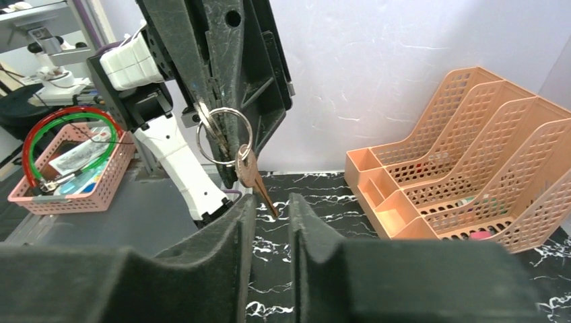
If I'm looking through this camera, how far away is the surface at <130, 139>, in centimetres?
87.3 centimetres.
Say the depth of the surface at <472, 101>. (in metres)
0.641 metres.
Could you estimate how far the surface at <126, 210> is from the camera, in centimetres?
75.8 centimetres.
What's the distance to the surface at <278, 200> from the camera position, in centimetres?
75.9 centimetres.
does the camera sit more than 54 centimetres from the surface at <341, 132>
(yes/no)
Yes.
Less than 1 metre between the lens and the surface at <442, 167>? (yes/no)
Yes.
